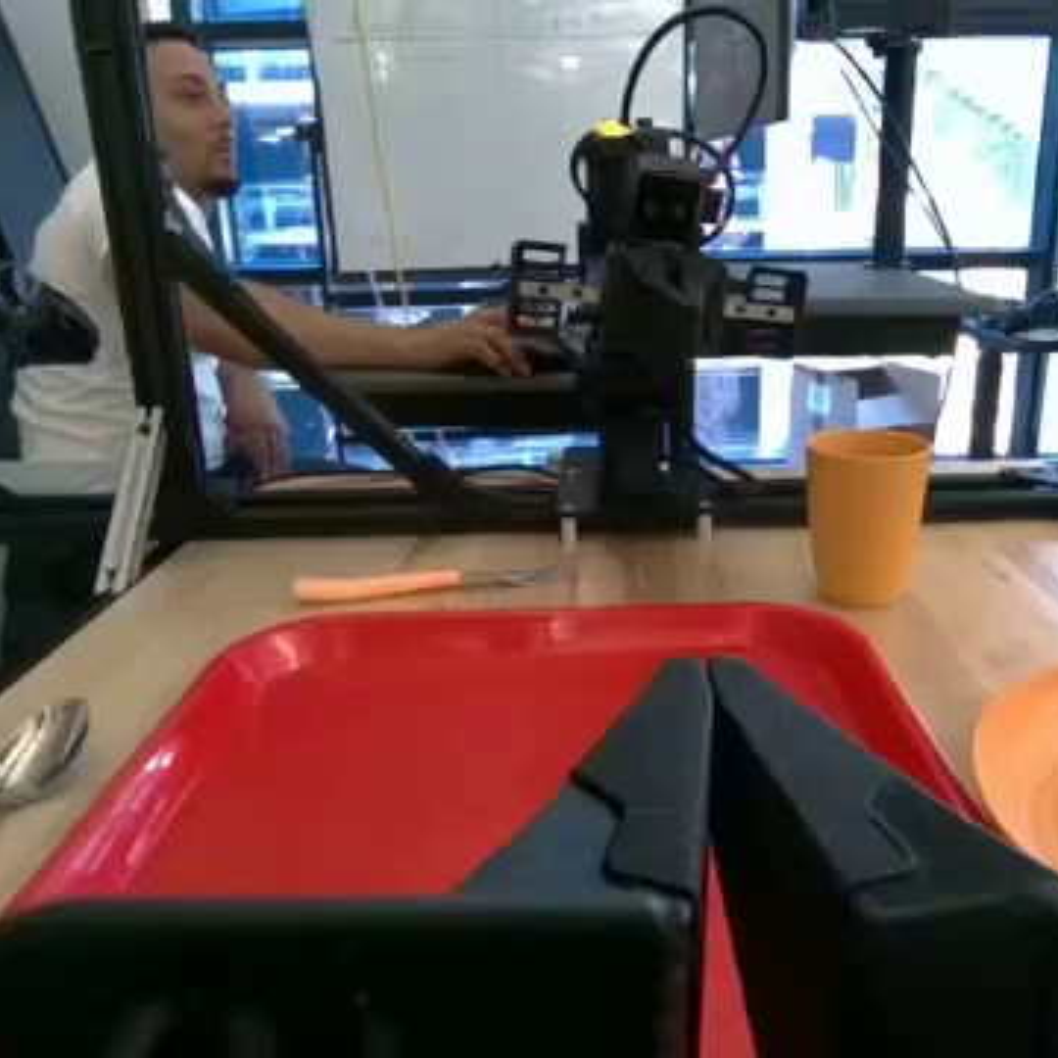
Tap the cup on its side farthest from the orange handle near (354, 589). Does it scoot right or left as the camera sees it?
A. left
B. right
A
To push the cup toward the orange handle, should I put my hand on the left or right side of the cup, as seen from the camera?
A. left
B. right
B
